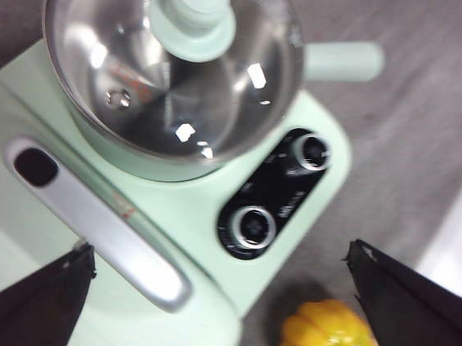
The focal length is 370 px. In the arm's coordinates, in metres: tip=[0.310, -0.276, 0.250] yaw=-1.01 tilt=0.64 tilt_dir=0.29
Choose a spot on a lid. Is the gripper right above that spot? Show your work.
Lid: at (171, 57)
Going straight down, the gripper lands at: (184, 258)
Offset right in the image ≈ -0.017 m
Offset up in the image ≈ 0.111 m
Image right, in the arm's axes = (cos(yaw), sin(yaw)) = (cos(-1.01), sin(-1.01)) = (0.532, -0.847)
Image up, in the arm's axes = (-sin(yaw), cos(yaw)) = (0.847, 0.532)
Move = offset right × image right + offset up × image up = -0.017 × (0.532, -0.847) + 0.111 × (0.847, 0.532) = (0.085, 0.073) m
New position = tip + move = (0.310, -0.276) + (0.085, 0.073) = (0.395, -0.203) m
Length of the move = √(0.085² + 0.073²) = 0.112 m
Lined up (within 0.02 m)? 0.112 ≥ 0.02, so no
